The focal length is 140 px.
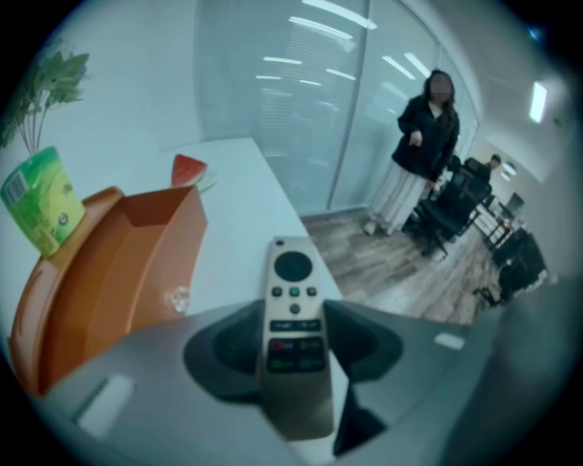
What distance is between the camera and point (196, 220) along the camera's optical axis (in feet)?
0.447

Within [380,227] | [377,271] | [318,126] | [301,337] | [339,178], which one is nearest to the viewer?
[301,337]

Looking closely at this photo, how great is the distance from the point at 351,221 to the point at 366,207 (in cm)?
46.1

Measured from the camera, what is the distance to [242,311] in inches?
2.84

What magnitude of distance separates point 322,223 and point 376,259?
0.627 m

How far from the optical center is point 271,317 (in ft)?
0.299

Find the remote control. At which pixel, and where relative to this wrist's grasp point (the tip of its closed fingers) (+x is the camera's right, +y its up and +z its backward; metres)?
[293, 319], offset (-0.007, -0.009, 0.019)

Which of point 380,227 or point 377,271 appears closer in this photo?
point 377,271

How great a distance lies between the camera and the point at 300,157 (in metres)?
0.986

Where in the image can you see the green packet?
(41,200)

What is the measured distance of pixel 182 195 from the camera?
0.445ft

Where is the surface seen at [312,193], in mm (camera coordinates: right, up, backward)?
(196, 394, -1286)

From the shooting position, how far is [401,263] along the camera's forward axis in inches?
42.47

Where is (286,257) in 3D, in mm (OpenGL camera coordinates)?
(-5, -20, -120)

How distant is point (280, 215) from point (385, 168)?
172.4 centimetres

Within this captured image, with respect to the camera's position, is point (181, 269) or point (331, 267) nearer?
point (181, 269)

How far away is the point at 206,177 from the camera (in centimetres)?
26.9

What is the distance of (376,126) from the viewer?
3.080 ft

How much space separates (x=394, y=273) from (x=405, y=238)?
622 mm
